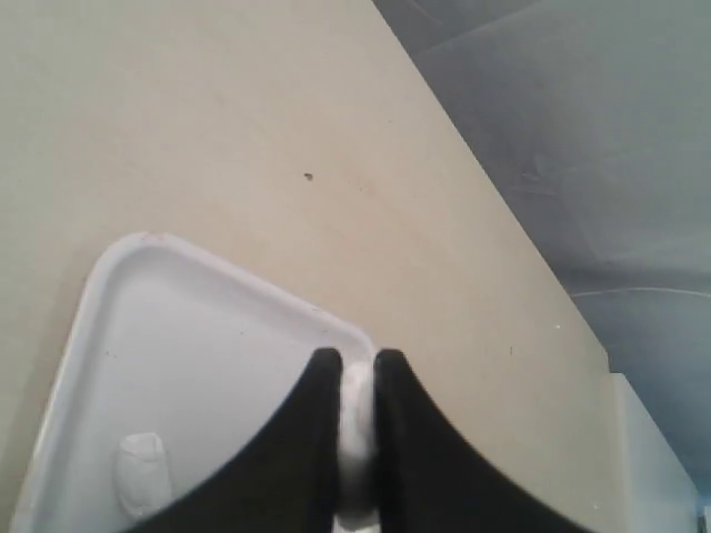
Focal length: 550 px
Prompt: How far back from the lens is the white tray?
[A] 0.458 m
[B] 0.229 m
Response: B

